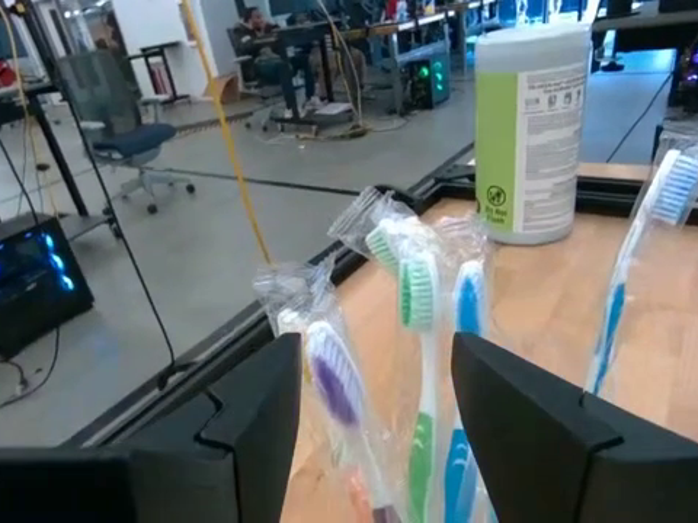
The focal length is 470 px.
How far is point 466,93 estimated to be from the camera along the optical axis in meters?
5.029

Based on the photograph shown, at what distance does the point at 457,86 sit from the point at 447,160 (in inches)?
89.49

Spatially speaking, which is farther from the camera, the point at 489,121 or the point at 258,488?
the point at 489,121

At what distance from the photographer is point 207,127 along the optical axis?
518.8cm

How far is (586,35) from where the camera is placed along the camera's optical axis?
0.438 m

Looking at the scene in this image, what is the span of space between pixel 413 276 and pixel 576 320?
27.7 centimetres

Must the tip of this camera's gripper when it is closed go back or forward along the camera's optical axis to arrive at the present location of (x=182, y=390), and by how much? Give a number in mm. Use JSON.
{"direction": "forward", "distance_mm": 255}

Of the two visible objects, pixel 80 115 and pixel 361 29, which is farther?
pixel 361 29

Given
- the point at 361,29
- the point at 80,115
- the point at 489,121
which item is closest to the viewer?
the point at 489,121

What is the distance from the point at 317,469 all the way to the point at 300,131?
456.6 cm

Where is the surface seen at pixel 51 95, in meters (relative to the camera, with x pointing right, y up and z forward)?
(-1.760, 0.986, 2.705)

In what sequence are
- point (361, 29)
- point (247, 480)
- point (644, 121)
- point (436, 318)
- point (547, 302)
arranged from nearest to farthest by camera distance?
point (247, 480)
point (436, 318)
point (547, 302)
point (644, 121)
point (361, 29)

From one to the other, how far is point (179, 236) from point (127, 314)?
80.9 centimetres

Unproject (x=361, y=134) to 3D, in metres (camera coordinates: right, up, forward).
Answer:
(0.109, 1.155, 4.294)

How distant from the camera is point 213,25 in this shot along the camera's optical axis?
5035 millimetres

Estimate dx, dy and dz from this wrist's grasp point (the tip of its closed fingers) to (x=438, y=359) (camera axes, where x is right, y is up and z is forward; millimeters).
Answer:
(29, -18, 75)

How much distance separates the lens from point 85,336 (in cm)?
199.8

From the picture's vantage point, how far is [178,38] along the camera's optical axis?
18.129 ft

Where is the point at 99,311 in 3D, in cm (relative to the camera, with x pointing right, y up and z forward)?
(-117.3, -23.6, 215.9)

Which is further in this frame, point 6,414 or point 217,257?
point 217,257

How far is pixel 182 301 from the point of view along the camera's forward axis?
2136mm

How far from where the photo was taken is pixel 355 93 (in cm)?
462.4

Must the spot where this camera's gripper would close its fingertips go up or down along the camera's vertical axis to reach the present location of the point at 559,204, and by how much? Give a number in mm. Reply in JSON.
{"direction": "up", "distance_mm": 80}

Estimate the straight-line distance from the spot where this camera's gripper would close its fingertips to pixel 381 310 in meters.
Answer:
0.343

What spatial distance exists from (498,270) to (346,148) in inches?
142.39

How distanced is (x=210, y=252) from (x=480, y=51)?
90.19 inches

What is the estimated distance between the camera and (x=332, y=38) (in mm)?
4471
